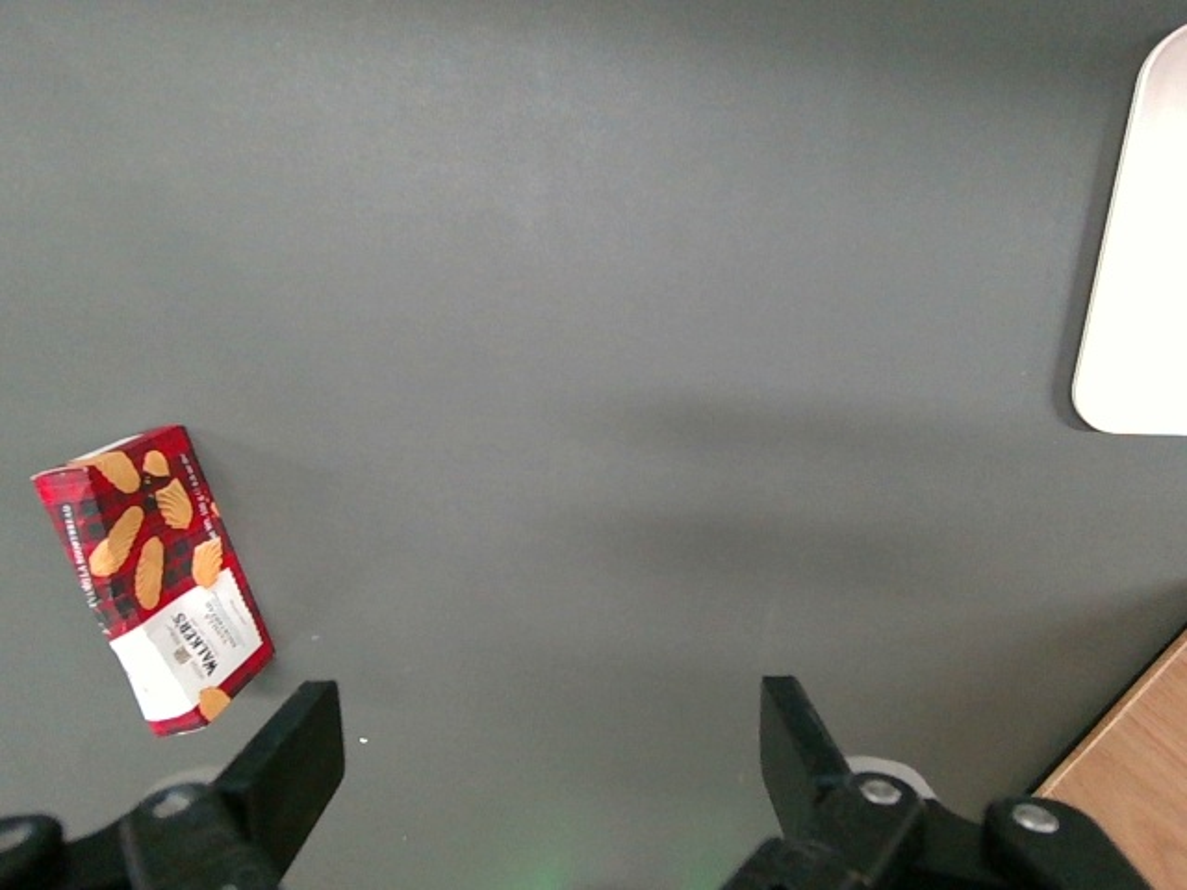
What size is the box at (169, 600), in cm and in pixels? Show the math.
Actual size ≈ 21.4 cm
Edges: (106, 447), (216, 713)
Apparent size = sqrt((216 - 106)^2 + (713 - 447)^2) = 288 px
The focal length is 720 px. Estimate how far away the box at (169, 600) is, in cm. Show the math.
Distance = focal length * actual size / apparent size = 720 * 21.4 / 288 = 53.5 cm
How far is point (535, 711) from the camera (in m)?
0.627
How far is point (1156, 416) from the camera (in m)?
0.518
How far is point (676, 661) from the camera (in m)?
0.605
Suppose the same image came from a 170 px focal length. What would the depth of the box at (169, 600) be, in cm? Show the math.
Distance = focal length * actual size / apparent size = 170 * 21.4 / 288 = 12.6 cm
